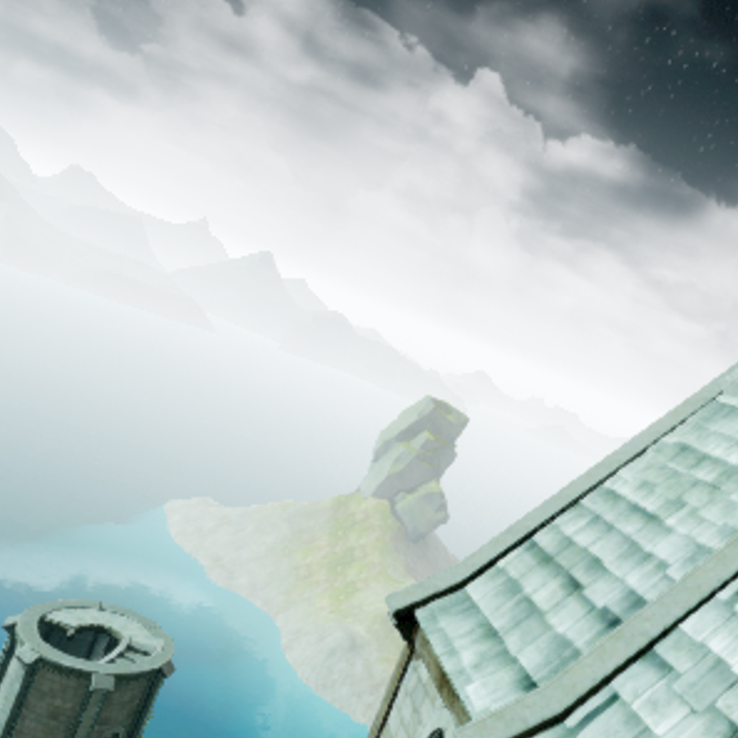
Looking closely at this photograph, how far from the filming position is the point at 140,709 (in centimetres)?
3926

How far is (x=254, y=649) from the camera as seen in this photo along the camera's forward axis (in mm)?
82103

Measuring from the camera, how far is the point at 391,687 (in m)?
13.3

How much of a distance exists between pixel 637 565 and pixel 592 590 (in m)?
0.72

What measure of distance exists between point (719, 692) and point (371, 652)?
236 feet

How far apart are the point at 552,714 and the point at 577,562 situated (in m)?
2.94

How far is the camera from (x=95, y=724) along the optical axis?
37.8 metres

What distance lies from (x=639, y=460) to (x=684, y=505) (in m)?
1.91

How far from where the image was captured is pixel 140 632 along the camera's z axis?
4174 centimetres

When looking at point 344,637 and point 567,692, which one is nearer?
point 567,692

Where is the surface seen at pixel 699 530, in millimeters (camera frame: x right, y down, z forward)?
(4674, 2291, 10472)

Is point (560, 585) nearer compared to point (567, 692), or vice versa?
point (567, 692)

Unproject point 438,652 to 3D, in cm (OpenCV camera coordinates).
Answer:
(109, 410, 1141)

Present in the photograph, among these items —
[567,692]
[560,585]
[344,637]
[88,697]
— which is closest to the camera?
[567,692]

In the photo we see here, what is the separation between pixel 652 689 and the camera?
339 inches

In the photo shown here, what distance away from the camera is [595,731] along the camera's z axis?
8.61 meters

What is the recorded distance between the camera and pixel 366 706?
71.5 m

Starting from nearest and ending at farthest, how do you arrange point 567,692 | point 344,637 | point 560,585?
1. point 567,692
2. point 560,585
3. point 344,637

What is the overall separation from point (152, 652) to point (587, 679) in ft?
114

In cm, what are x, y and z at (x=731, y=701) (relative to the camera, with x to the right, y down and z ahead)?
(384, 353, 777)

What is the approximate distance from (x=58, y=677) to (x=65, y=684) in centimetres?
45

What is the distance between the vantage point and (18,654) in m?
37.1
